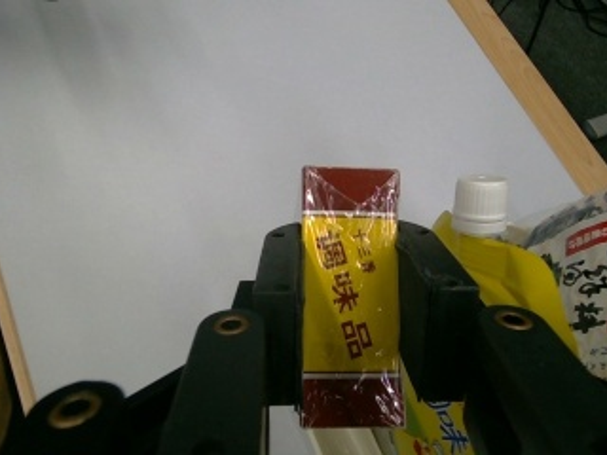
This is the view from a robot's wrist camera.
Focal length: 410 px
- The white cap at <480, 201>: how wide?
- 1.9 cm
- Estimate how far from the lens the white cap at <480, 201> is.
- 15.6 cm
